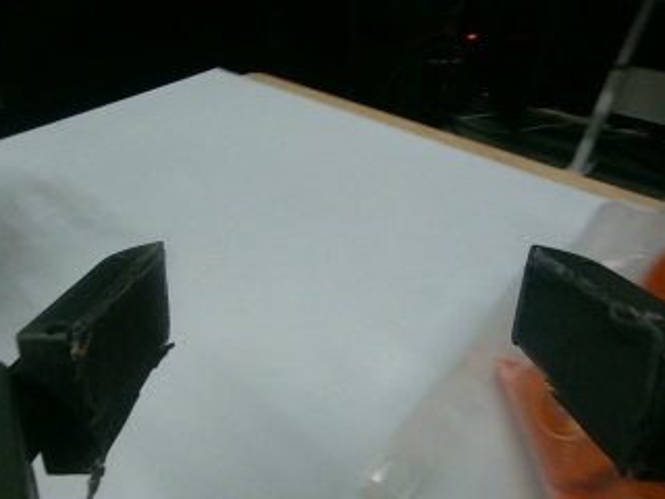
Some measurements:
Point (x=179, y=437) — depth? Roughly is fine.
=> 239 mm
Find the depth of point (x=389, y=119). Roughly is fine.
=> 600 mm
I'd like the distance from the camera to point (x=198, y=192). Roughly is fine.
=> 427 mm
How far does point (x=389, y=119) sit from point (x=429, y=223)? Roughly is fine.
=> 248 mm
depth check: point (x=645, y=327) beyond point (x=3, y=188)? True or false?
=> False
From where this photo was taken, how far away is point (x=429, y=223)? Roughly is fine.
=> 401 mm
Given 900 mm, is point (x=653, y=86) nearer the camera than that? True or false?
=> False
